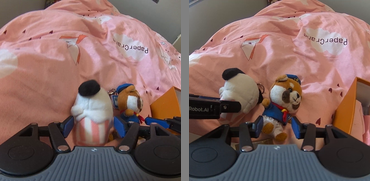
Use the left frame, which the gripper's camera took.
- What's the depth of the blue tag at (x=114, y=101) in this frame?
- 20.4 cm.
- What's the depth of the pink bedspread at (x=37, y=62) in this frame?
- 15.3 cm.
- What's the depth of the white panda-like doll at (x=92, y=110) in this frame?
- 13.6 cm.
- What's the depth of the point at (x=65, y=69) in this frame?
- 19.5 cm.
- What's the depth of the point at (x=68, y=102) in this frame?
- 18.9 cm.
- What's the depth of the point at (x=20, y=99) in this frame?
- 11.0 cm.
